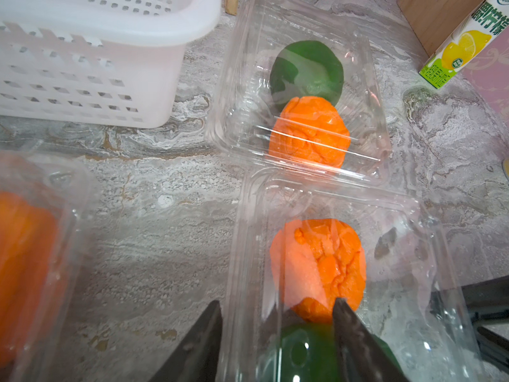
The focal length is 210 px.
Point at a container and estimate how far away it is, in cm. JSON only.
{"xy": [73, 60], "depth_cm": 10.2}
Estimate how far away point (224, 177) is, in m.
0.185
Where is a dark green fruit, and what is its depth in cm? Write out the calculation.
Position in the image: (306, 72)
Edges: (269, 78), (343, 70)
Span in pixels = sqrt((343 - 269)**2 + (78 - 70)**2) = 74 px
Physical span ~ 7.8 cm
Distance = focal length * physical span / span in pixels = 210 * 7.8 / 74 = 22.1 cm
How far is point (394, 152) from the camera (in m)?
0.265
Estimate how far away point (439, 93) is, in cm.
36.7
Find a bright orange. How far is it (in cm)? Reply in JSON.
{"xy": [317, 248], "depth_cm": 13.5}
